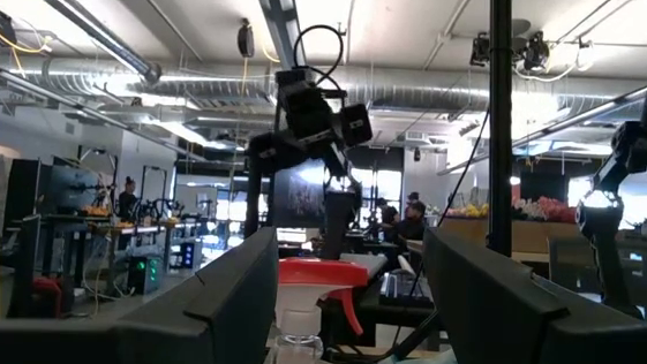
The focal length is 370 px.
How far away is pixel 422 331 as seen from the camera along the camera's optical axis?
74.8cm

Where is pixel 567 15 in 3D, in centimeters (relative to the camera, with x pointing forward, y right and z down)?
(324.4, 212.9, -145.2)

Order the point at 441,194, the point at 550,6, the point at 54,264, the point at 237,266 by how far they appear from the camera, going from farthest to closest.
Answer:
1. the point at 441,194
2. the point at 54,264
3. the point at 550,6
4. the point at 237,266

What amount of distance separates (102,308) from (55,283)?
68.8cm

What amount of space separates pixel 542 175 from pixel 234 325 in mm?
6072

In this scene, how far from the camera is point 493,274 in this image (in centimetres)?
7.5

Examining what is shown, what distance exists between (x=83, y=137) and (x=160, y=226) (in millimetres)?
1779

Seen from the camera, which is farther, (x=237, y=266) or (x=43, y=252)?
(x=43, y=252)

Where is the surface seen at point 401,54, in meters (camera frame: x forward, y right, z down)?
(4.036, 0.844, -1.373)

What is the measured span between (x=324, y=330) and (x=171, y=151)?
523.3 centimetres

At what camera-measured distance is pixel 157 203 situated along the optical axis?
5187 millimetres

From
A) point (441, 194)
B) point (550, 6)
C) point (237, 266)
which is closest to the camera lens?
point (237, 266)

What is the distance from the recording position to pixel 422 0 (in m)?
3.180

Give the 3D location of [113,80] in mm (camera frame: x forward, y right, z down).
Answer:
(4561, -2586, -1257)

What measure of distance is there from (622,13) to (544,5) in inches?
26.08

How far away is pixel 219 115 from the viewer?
208.69 inches

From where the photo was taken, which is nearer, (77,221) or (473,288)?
(473,288)

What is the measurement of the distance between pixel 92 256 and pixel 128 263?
1.624 ft

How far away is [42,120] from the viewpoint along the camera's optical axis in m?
5.274

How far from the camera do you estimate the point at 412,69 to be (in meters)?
4.295

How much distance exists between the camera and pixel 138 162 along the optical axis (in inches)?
210.96

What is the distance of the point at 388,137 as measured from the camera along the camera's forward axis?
5379 mm

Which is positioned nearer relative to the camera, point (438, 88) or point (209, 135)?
point (438, 88)
